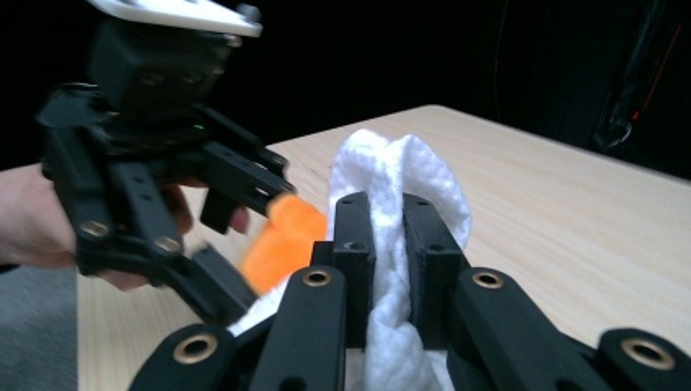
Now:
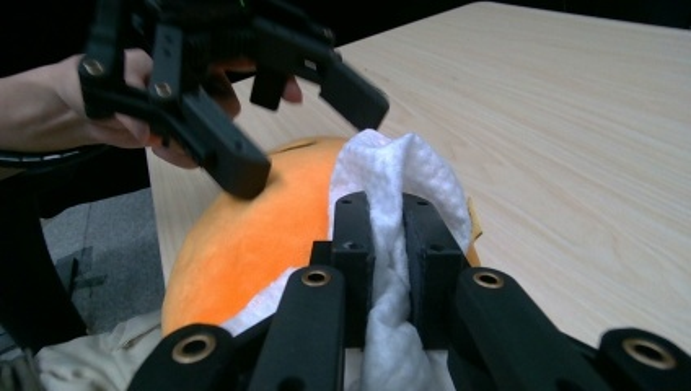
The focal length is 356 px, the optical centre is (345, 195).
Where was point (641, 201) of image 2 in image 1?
hidden
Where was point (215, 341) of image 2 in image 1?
on the gripper
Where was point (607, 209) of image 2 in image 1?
hidden
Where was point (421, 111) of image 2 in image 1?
hidden
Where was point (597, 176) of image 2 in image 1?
[562, 313]
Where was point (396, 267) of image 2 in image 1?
moved
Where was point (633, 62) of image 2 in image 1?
[571, 185]
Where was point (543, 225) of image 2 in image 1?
hidden
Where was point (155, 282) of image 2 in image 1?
[55, 368]
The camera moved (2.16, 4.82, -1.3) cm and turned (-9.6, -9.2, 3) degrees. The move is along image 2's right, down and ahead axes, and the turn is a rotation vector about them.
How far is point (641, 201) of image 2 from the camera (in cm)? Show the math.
Same point in image 1: hidden, so can't triangulate
Depth by eye ≈ 22.6 cm
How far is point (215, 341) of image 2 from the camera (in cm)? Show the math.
Same point in image 1: it moves with the camera, so can't triangulate
Depth by eye ≈ 5.5 cm
